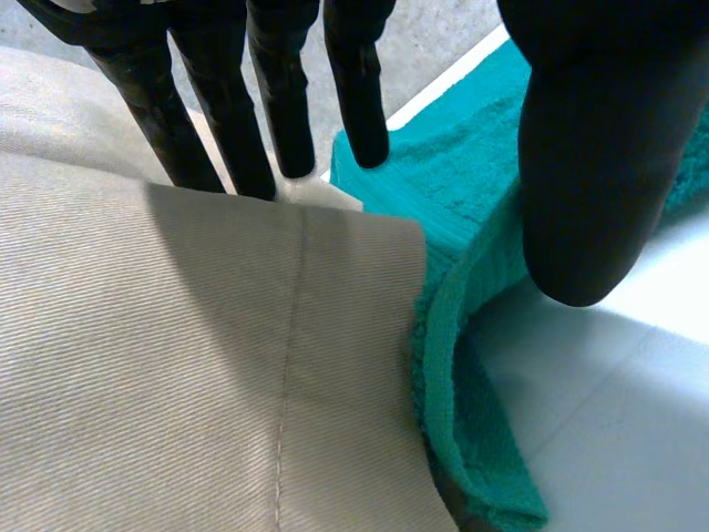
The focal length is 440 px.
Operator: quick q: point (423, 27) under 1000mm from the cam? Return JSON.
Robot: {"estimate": true}
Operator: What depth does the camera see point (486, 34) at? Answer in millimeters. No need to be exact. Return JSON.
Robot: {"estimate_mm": 665}
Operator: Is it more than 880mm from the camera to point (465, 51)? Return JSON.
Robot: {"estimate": false}
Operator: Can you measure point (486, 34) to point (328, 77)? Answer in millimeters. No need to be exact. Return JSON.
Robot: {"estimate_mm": 267}
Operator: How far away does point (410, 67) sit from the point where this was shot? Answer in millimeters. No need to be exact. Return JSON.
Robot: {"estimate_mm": 636}
